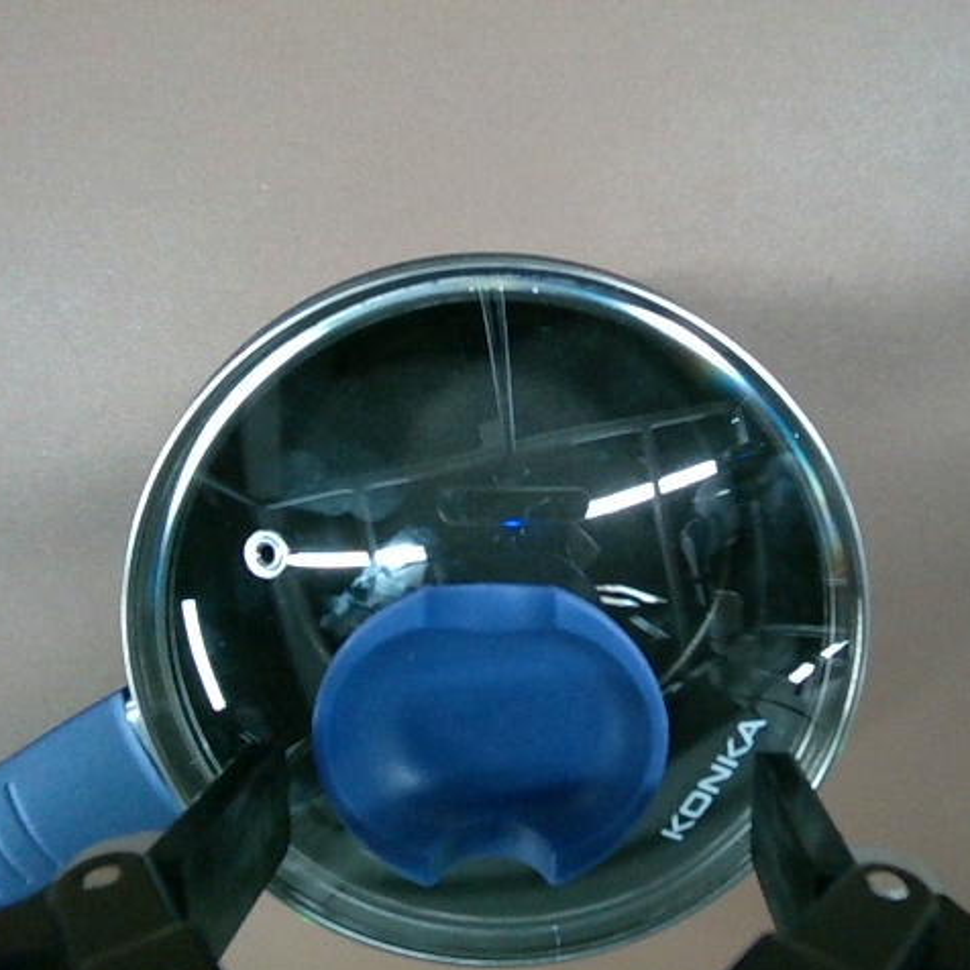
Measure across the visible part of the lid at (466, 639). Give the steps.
Actual size ≈ 16.5 cm
Edges: (277, 875), (714, 332)
Size in the image = √((714 - 277)² + (875 - 332)²) = 697 px
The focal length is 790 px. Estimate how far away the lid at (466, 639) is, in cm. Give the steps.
Distance = focal length × actual size / size in the image = 790 × 16.5 / 697 = 18.7 cm
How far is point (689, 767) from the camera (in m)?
0.185
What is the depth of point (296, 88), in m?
0.236
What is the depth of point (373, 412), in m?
0.187
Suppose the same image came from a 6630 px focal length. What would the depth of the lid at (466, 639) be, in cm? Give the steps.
Distance = focal length × actual size / size in the image = 6630 × 16.5 / 697 = 157.0 cm
